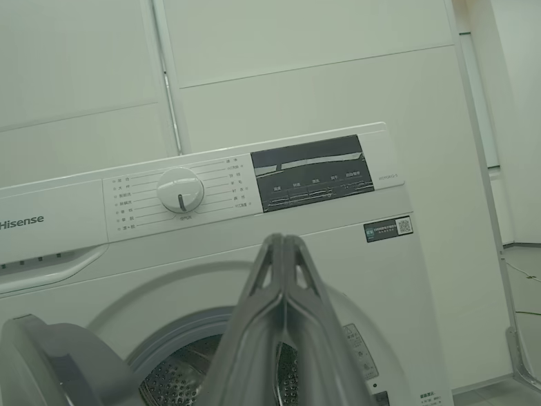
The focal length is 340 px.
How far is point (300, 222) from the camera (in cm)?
37.5
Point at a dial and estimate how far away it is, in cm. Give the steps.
Location: (180, 189)
Endpoints: (163, 174), (197, 207)
Span in the image = sqrt((197 - 163)^2 + (207 - 174)^2) = 47 px
Physical span ≈ 5.2 cm
Depth = focal length * physical span / span in the image = 340 * 5.2 / 47 = 37.6 cm
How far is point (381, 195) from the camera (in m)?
0.387
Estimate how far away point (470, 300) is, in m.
1.013
